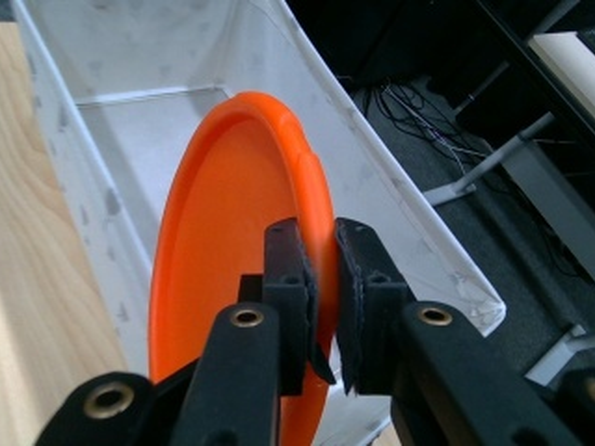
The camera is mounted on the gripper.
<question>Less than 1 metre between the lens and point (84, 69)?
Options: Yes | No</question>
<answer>Yes</answer>
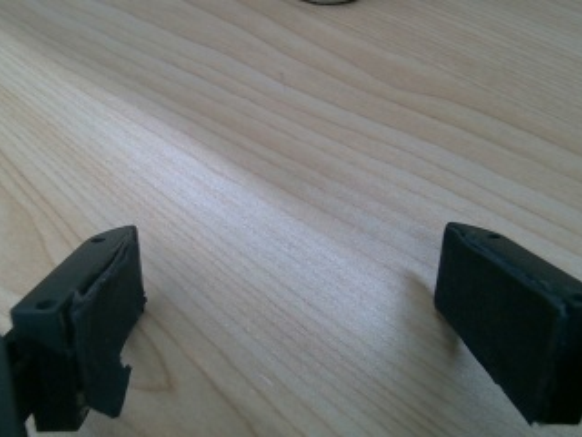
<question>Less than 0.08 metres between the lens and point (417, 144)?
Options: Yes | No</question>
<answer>No</answer>
